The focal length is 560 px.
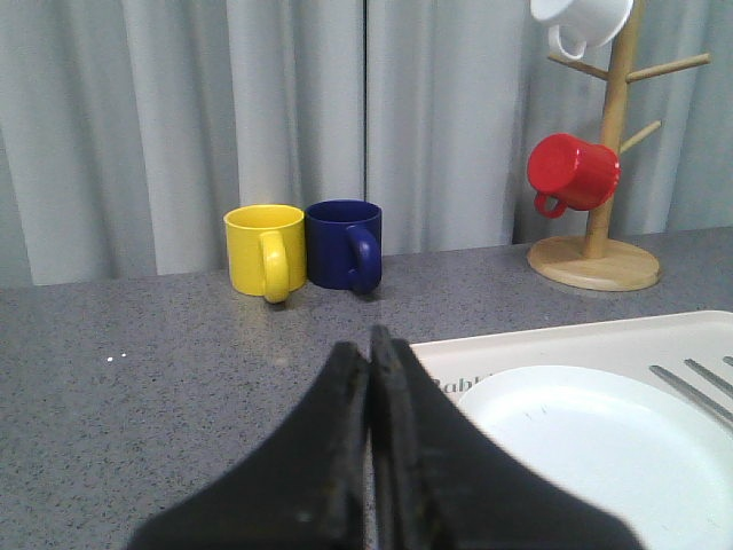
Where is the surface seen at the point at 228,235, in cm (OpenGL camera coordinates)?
(-15.2, 1.6, -61.6)

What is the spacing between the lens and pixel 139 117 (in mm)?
616

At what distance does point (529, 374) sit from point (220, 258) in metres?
0.420

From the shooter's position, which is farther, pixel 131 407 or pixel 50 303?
pixel 50 303

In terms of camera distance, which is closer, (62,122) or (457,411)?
(457,411)

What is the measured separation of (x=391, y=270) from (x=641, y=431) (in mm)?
347

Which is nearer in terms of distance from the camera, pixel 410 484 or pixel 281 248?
pixel 410 484

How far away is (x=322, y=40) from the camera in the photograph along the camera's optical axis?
2.060ft

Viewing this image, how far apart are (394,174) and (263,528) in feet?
2.134

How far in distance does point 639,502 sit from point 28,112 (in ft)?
2.139

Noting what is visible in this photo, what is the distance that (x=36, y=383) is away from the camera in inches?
18.70

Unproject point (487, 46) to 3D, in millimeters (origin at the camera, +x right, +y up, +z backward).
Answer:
(139, 236, -657)

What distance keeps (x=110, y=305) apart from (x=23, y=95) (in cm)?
23.6

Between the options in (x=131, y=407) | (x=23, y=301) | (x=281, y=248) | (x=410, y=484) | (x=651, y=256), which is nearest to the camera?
(x=410, y=484)

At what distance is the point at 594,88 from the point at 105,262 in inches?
25.31

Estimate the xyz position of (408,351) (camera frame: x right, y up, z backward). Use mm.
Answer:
(8, -20, -113)

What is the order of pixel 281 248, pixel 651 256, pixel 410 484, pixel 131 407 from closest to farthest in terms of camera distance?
pixel 410 484, pixel 131 407, pixel 281 248, pixel 651 256

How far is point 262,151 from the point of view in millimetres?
655

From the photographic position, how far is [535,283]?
645mm

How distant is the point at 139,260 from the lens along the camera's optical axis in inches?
27.93

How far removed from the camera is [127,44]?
59.6 cm

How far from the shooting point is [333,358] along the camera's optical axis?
110mm

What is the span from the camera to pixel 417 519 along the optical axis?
0.070 metres
